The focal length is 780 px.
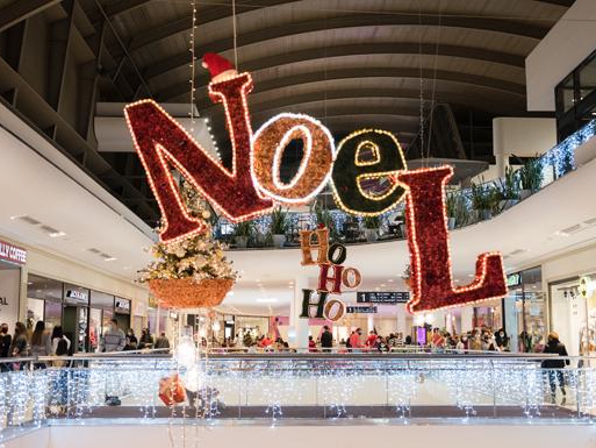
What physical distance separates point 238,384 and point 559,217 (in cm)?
798

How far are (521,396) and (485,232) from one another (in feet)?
25.4

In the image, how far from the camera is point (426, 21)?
2115 cm

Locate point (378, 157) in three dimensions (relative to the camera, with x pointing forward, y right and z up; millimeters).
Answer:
(4588, 470, 388)

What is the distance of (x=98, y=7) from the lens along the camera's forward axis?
1723 cm

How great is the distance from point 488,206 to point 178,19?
885 centimetres

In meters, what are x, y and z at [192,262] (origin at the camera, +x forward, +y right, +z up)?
(6.19, -0.83, -0.30)

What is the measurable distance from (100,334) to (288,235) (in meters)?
7.65

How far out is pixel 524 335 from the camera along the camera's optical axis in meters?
22.5

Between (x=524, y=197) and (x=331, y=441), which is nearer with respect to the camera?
(x=331, y=441)

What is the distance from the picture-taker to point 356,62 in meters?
25.4

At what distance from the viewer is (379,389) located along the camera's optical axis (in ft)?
38.0

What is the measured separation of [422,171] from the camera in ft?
13.4

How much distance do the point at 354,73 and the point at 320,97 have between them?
9.77ft

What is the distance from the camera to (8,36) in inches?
555

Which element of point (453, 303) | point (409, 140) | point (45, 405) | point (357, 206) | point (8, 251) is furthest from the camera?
point (409, 140)

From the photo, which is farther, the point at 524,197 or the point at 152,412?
the point at 524,197

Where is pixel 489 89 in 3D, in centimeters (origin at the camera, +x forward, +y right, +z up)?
(2631, 646, 454)

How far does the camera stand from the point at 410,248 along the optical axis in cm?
384

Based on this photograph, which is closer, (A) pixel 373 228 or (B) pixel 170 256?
(B) pixel 170 256

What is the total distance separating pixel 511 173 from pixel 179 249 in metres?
13.0

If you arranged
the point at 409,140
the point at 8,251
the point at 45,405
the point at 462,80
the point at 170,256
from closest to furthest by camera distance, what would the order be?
the point at 170,256
the point at 45,405
the point at 8,251
the point at 462,80
the point at 409,140

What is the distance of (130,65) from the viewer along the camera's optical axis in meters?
20.9
